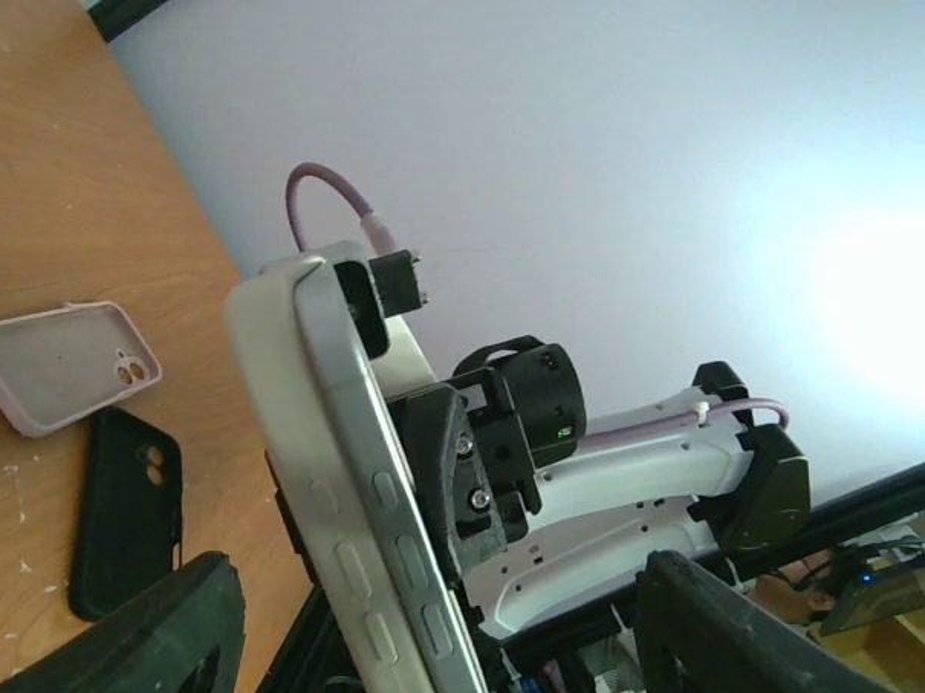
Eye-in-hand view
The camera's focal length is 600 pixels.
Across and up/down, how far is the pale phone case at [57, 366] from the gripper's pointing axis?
Left: 25.9 cm, down: 9.6 cm.
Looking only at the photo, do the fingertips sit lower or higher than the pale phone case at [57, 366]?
Lower.
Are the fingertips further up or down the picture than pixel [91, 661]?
Up.
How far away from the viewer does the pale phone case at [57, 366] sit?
40.4 cm.
